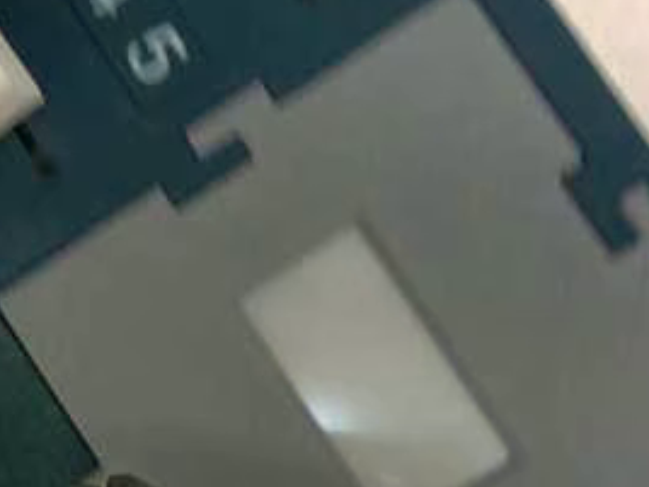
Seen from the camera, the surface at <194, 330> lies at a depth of 19 cm.
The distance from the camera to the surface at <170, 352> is 19 cm.
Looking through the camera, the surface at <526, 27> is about 20 cm away.
